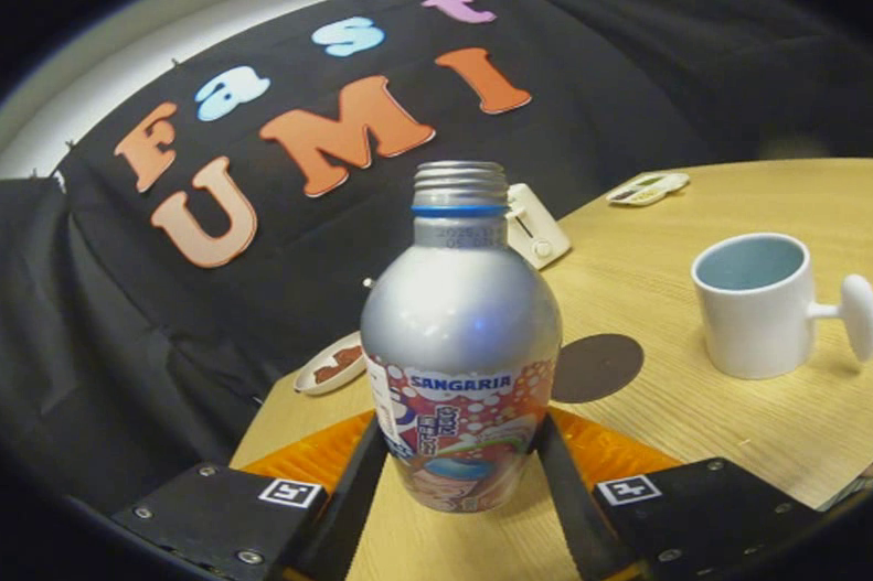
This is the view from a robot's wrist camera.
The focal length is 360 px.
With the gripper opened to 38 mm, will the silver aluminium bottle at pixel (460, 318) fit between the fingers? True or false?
False.
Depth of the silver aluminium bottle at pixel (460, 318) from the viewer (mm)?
93 mm.
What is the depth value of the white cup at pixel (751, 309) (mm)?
129 mm.
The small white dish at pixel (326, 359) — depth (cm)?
65.5 cm.
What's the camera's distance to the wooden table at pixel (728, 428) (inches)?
5.5 in.
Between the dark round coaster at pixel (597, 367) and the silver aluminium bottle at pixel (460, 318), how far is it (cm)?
20.8 cm.
